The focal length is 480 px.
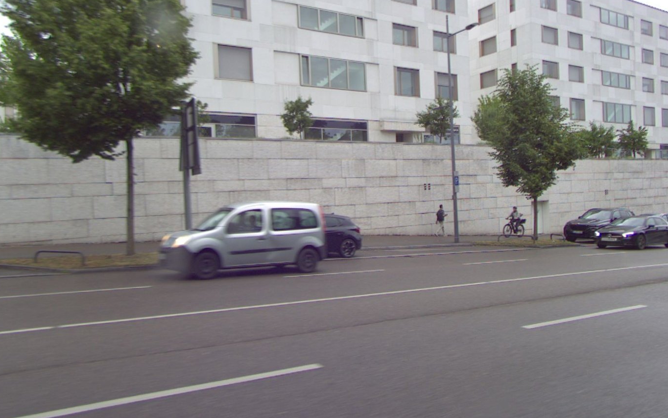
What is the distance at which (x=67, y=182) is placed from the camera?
18.3 m

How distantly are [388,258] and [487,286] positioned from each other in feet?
20.3

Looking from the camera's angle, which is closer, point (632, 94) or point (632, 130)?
point (632, 130)

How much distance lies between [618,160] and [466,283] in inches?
1463

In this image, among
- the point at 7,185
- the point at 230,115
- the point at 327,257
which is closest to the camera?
the point at 327,257

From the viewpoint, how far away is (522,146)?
74.1 ft

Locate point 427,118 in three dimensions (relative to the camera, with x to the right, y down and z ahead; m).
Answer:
(5.79, -5.41, 30.41)

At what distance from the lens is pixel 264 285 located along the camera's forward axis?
937 centimetres

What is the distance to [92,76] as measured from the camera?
11772 mm

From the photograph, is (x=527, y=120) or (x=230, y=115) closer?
(x=527, y=120)

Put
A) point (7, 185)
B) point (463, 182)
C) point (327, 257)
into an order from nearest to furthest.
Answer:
point (327, 257)
point (7, 185)
point (463, 182)

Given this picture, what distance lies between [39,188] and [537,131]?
21.6 meters

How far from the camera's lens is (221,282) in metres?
9.96

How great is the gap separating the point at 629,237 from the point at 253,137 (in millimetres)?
17286

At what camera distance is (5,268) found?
11669 millimetres

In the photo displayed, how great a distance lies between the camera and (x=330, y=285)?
9.76 m

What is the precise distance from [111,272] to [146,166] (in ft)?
30.0

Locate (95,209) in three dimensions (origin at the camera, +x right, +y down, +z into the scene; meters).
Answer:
(-9.53, 0.02, 18.83)

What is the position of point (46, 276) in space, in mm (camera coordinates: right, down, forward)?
(-6554, 1488, 10727)

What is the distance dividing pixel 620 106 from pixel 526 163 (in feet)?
115

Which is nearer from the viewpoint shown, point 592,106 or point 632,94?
point 592,106

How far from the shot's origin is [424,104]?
1390 inches

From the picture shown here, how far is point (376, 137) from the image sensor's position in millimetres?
32821
